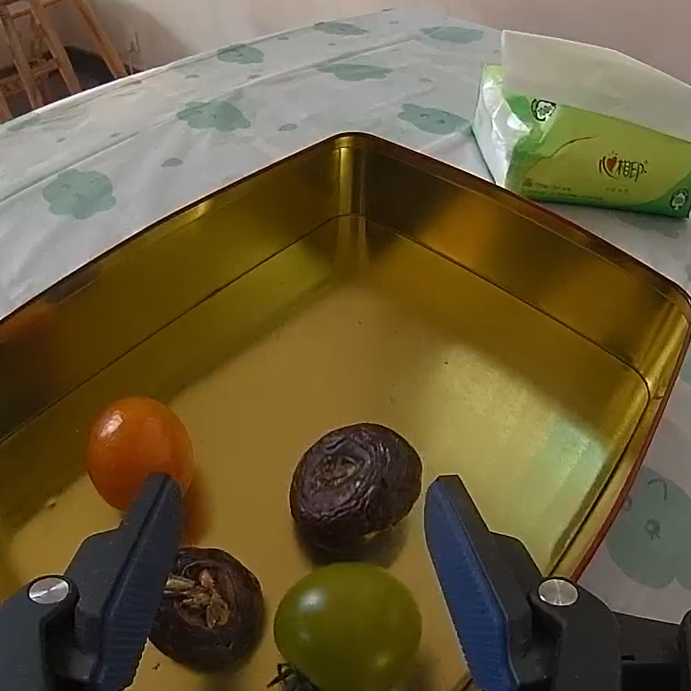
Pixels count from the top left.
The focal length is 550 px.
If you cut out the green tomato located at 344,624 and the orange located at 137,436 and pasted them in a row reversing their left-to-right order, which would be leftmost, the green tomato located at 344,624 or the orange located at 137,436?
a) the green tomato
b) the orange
a
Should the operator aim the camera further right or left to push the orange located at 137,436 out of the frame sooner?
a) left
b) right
b
